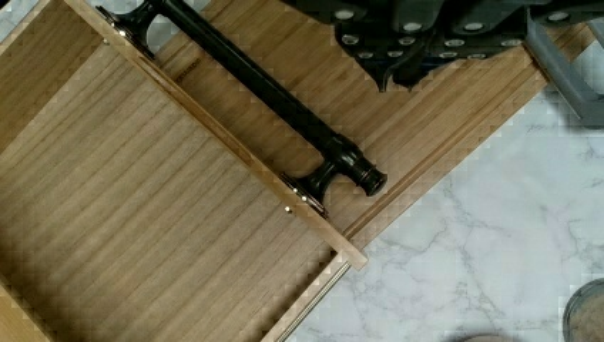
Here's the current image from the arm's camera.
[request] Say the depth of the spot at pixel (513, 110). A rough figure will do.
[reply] 42 cm
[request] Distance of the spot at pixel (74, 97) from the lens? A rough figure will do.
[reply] 47 cm
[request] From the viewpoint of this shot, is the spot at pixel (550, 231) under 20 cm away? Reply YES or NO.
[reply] NO
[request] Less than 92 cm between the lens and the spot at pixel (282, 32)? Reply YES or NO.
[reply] YES
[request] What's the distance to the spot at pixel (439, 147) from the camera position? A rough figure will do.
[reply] 43 cm
